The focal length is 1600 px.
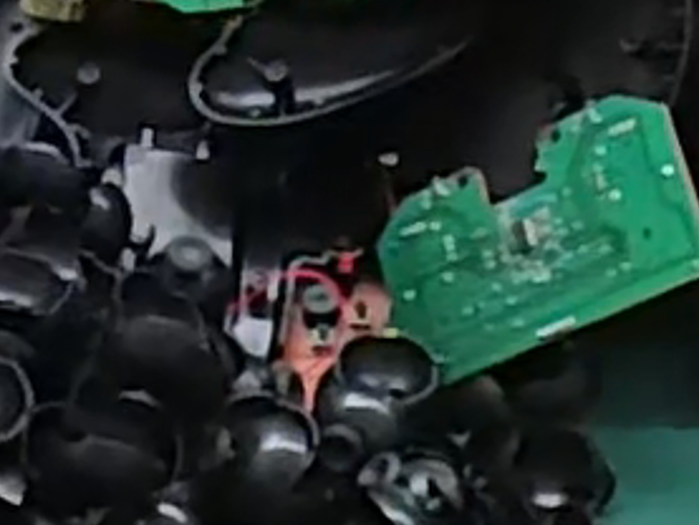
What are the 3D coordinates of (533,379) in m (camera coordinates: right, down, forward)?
(0.049, 0.031, 0.429)

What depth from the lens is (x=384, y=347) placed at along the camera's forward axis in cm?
43.7

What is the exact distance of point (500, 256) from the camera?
0.433 m

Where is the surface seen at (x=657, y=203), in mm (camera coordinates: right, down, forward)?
(78, -15, 409)

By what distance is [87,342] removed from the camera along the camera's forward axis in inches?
14.88

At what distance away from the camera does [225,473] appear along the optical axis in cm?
37.2

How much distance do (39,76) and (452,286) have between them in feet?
0.467

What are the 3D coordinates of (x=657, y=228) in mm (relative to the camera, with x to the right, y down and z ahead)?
(78, -9, 408)

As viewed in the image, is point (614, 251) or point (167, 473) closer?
point (167, 473)

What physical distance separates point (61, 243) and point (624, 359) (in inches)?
6.35

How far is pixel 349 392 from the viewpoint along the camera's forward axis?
1.408ft

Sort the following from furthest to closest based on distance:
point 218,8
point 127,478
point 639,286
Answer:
point 218,8, point 639,286, point 127,478

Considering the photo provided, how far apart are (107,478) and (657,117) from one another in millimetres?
170

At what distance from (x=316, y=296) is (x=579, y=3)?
4.42 inches

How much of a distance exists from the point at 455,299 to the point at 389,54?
0.078m

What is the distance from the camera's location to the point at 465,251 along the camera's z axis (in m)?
0.440

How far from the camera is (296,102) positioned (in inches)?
18.50

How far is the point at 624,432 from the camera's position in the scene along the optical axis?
454mm

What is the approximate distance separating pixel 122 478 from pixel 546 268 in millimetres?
133

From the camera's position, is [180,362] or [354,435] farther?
[354,435]

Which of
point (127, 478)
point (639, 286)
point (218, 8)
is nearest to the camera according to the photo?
point (127, 478)

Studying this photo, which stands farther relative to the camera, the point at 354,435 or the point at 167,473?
the point at 354,435

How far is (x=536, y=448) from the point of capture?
409 millimetres
